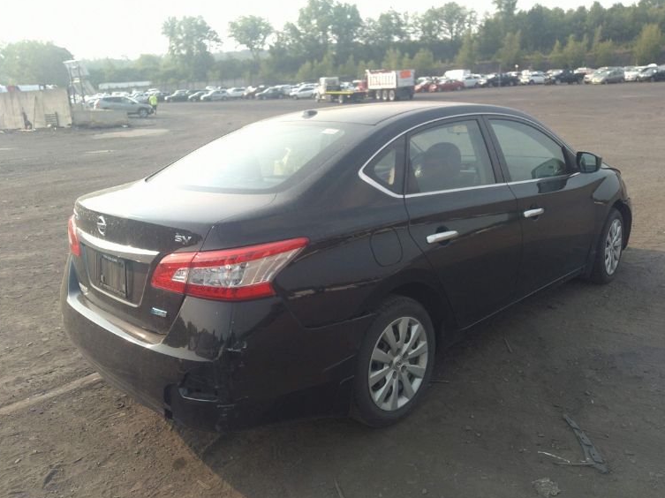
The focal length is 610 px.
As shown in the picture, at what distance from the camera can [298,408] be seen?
294cm

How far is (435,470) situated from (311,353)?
0.88 meters

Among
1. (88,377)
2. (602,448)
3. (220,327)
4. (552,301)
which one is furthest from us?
(552,301)

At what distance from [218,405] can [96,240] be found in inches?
45.9

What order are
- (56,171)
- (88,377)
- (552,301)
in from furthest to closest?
(56,171)
(552,301)
(88,377)

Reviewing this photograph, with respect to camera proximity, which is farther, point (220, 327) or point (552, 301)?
point (552, 301)

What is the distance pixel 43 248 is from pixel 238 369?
18.6 ft

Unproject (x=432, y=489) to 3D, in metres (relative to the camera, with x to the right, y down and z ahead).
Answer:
(0.48, 1.15, 2.88)

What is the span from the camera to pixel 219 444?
10.9ft

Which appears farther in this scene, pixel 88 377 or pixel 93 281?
pixel 88 377

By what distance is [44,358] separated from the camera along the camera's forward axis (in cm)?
433

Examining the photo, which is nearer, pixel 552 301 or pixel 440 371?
pixel 440 371

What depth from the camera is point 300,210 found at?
9.68ft

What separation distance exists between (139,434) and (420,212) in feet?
6.60

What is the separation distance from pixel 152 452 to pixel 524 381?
2292 millimetres

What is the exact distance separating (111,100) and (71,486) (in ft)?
164

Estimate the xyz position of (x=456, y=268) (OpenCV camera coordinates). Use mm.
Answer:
(740, 119, 3642)

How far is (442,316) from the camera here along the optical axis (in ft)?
12.1

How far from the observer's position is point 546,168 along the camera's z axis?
4.67 meters

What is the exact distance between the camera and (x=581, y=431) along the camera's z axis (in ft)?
10.9

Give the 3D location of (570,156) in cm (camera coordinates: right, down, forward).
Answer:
(195, -75, 498)

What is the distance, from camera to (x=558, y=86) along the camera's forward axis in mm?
59335

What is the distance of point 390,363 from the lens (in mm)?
3321
